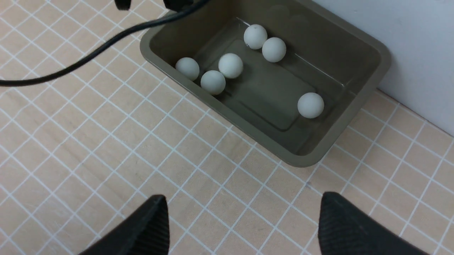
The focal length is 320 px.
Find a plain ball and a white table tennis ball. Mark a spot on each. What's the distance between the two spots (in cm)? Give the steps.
Plain ball: pixel (186, 66), depth ≈ 51.3 cm
White table tennis ball: pixel (311, 105), depth ≈ 49.2 cm
Offset across the image ≈ 20.3 cm
Depth offset = 51.3 - 49.2 = 2.1 cm
Total distance = √(offset across the image² + depth offset²) = √(20.3² + 2.1²) = 20.4 cm
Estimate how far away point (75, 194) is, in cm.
47.3
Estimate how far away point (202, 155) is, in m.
0.50
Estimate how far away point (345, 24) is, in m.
0.48
